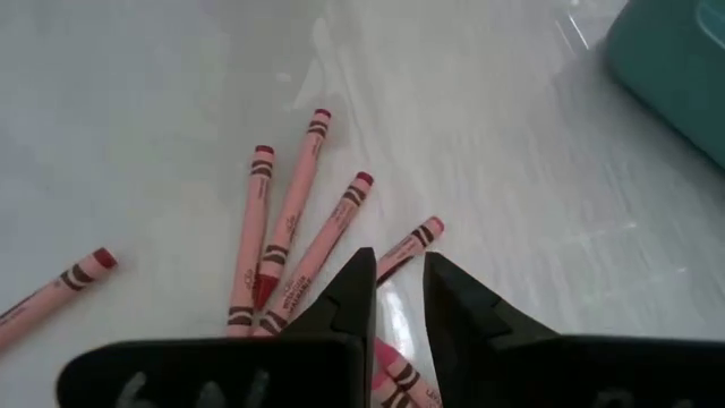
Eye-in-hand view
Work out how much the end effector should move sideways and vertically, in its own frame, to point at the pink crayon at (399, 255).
right by 0.5 centimetres and down by 2.6 centimetres
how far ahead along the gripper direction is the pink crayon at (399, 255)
5.7 centimetres
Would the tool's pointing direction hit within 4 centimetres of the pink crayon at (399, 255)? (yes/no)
yes
